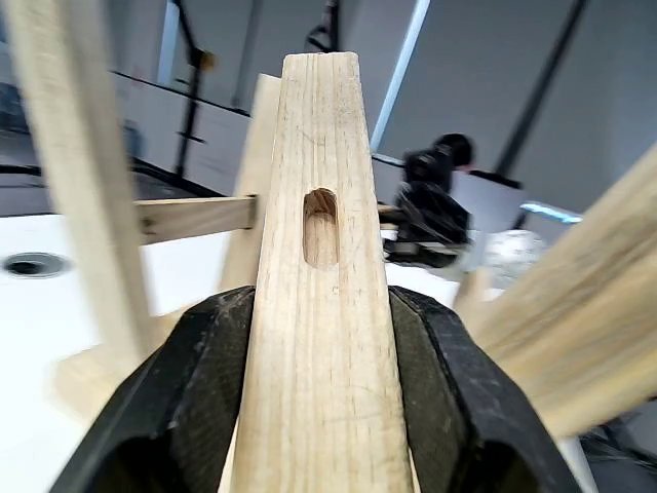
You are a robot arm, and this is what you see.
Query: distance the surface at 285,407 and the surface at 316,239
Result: Approximately 0.054 m.
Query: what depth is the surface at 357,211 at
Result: Approximately 0.103 m.
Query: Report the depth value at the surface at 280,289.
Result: Approximately 0.090 m.
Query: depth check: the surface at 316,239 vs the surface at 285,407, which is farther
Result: The surface at 316,239.
